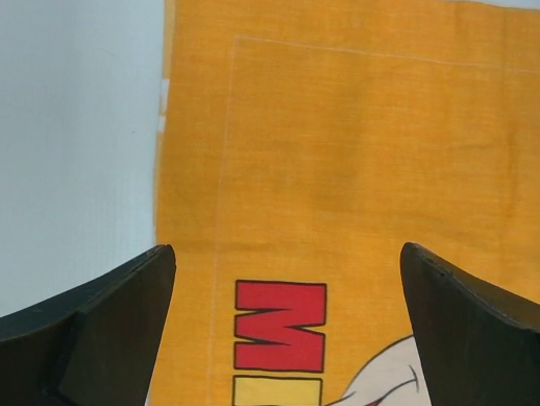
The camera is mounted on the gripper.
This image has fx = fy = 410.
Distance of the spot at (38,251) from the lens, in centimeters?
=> It's 31.4cm away.
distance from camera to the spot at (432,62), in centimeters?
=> I'd say 32.3cm.
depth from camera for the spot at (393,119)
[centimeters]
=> It's about 32.3cm away.
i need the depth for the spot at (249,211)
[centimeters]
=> Approximately 32.1cm.
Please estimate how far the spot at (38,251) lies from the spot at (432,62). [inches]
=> It comes to 13.5in.
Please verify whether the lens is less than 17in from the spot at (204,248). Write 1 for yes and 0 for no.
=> 1
